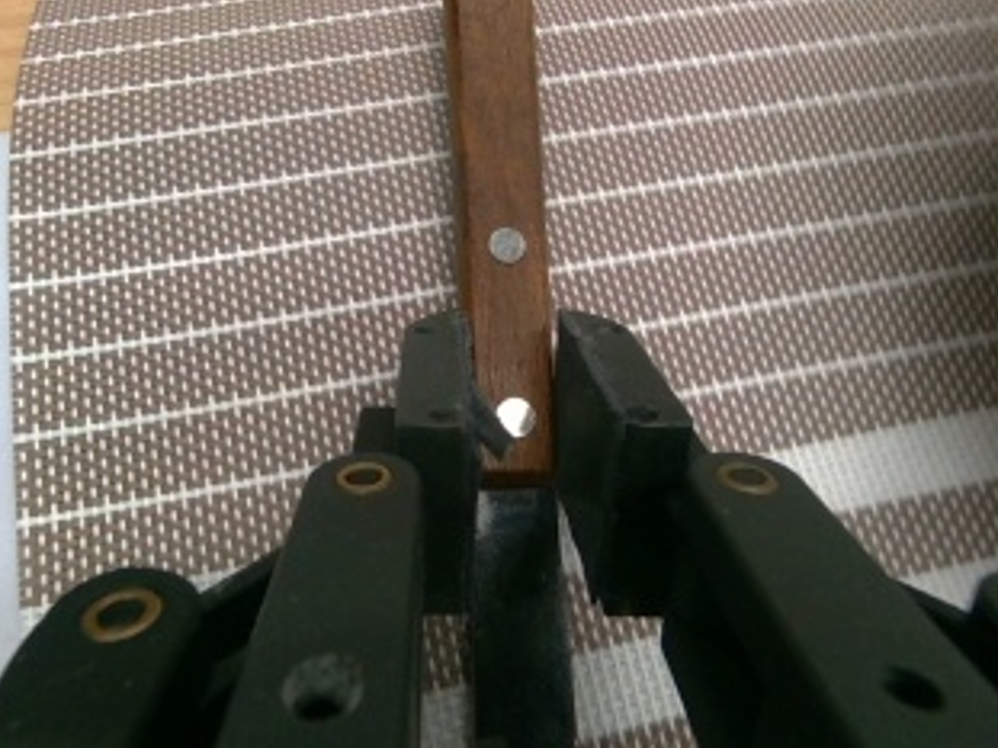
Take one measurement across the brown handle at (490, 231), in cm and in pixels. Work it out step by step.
Real size ≈ 1.2 cm
Edge pixels: (460, 233), (543, 229)
Size in the image = sqrt((543 - 460)^2 + (233 - 229)^2) = 83 px
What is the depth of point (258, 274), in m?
0.12
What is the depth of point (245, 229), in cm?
12.5
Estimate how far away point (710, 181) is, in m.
0.13
